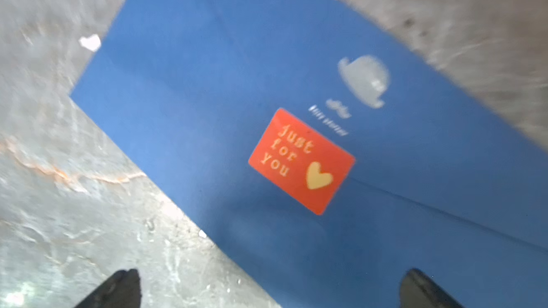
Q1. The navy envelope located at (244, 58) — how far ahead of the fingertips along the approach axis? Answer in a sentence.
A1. The forward offset of the navy envelope located at (244, 58) from the gripper's fingertips along the tool axis is 6.1 centimeters.

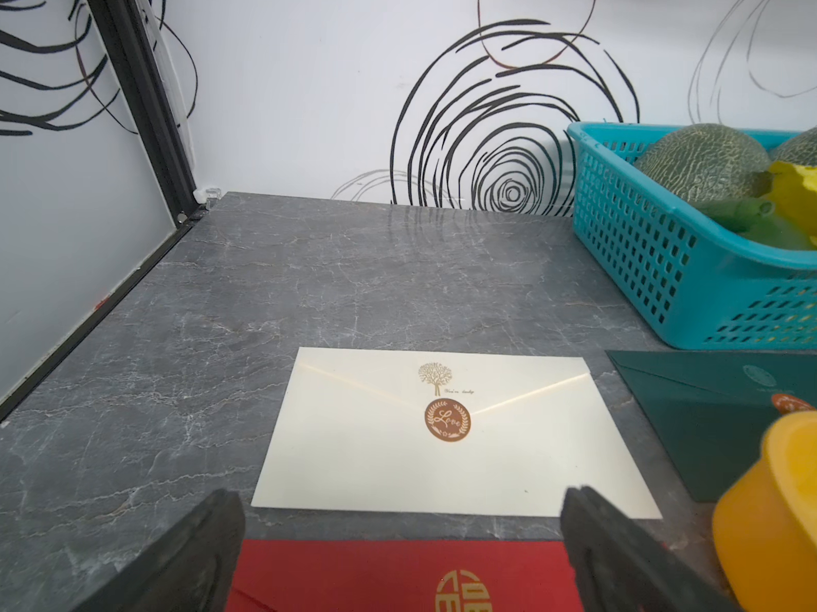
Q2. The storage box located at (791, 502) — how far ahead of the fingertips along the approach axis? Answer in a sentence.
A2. The forward offset of the storage box located at (791, 502) from the gripper's fingertips along the tool axis is 2.5 centimeters.

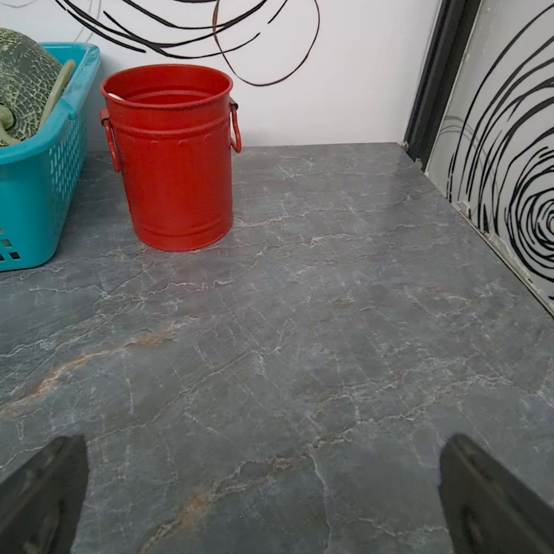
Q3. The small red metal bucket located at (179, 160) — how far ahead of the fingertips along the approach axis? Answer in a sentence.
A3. The forward offset of the small red metal bucket located at (179, 160) from the gripper's fingertips along the tool axis is 20.0 centimeters.

